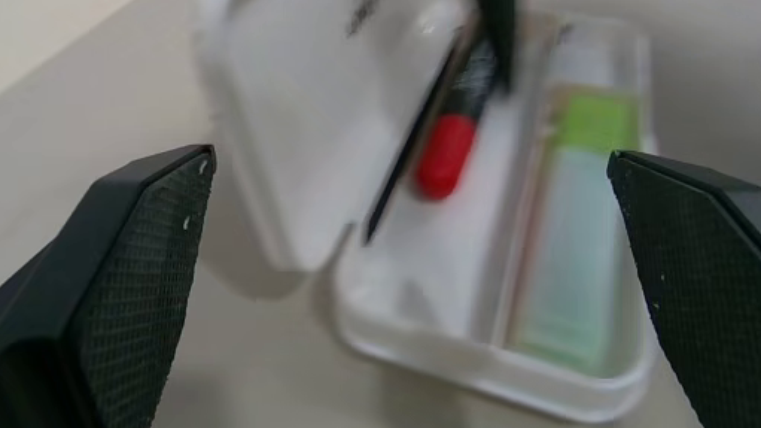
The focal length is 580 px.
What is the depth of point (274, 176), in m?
0.139
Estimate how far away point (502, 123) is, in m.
0.225
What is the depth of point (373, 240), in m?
0.181
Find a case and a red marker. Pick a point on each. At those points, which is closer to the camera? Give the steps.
Case: at (334, 15), depth ≈ 16.5 cm
Red marker: at (450, 143), depth ≈ 19.9 cm
Compare the depths: 16.5 < 19.9
Answer: case
